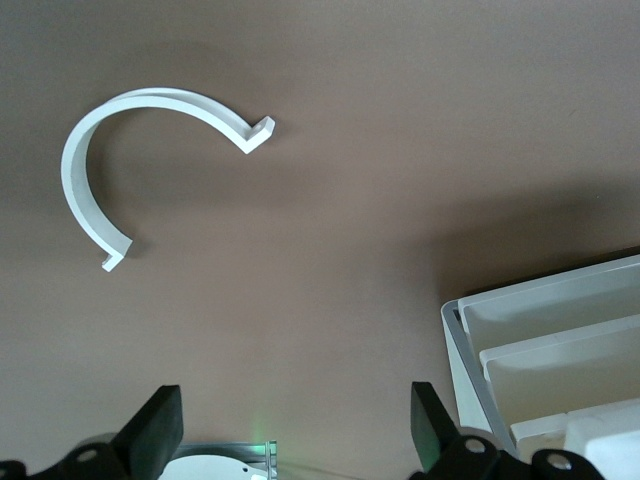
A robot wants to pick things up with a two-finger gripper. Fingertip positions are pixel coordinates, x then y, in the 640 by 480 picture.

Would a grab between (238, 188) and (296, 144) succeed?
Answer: No

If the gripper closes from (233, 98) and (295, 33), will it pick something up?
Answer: No

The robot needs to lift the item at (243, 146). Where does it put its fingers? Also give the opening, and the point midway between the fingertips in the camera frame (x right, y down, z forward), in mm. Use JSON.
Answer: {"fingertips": [[76, 101], [115, 135]], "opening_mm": 32, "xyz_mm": [-164, -91, 278]}

